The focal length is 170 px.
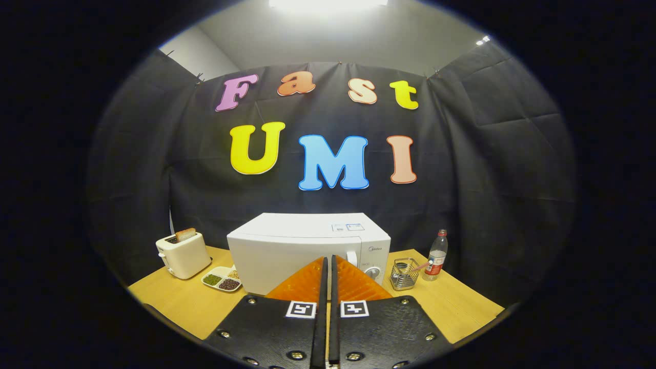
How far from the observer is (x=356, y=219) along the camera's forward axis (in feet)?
1.68

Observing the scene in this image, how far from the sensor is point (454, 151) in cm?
71.1

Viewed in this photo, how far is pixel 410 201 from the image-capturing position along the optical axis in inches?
32.10

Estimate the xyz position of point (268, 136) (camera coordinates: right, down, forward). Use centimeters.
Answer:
(-33.2, -32.4, 77.2)

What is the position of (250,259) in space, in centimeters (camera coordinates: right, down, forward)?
(-20.0, 19.0, 34.0)

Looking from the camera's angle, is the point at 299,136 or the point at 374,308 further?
the point at 299,136

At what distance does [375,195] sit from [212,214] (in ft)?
2.82

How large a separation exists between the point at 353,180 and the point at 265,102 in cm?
71.4

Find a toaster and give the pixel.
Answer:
[182, 254]

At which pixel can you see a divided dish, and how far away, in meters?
[221, 280], 0.408 meters

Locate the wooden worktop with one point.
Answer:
[189,302]

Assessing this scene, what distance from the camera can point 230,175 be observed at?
0.74 m

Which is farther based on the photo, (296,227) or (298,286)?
(296,227)

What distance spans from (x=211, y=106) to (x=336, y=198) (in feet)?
3.35

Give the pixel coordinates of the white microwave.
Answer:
[287,246]

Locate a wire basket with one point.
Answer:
(404, 274)

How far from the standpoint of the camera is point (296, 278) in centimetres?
10.3

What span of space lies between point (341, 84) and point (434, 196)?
90.9 cm

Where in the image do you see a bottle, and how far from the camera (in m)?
[436, 254], 0.410 m

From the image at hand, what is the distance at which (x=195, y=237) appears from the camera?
1.478 feet

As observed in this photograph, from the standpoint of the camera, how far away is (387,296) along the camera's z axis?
7.8 cm

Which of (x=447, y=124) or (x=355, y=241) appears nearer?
(x=355, y=241)

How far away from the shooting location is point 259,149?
2.518 feet
